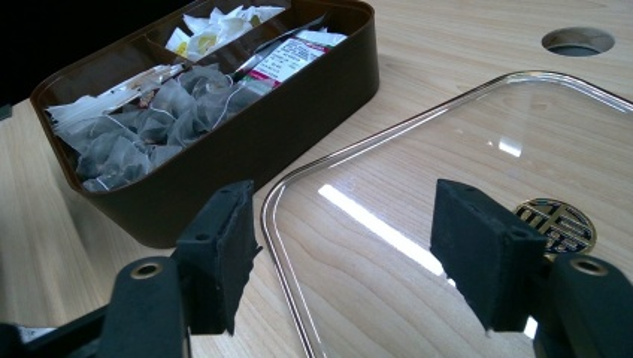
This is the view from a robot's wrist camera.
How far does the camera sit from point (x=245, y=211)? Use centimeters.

around 8.7 cm

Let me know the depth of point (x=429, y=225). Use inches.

around 7.5 in

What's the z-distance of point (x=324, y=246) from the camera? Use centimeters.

around 19.7 cm

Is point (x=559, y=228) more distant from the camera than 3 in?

yep

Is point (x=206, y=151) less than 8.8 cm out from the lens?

nope

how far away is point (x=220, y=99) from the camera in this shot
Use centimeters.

around 23.5 cm

